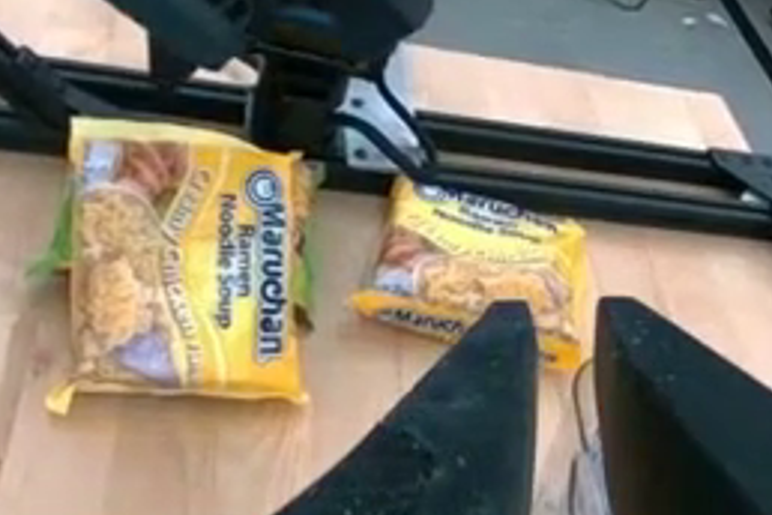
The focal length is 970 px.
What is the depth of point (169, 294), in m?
0.47
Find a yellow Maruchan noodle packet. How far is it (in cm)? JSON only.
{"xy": [193, 199], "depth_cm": 48.9}
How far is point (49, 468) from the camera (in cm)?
43.2
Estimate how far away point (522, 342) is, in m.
0.09
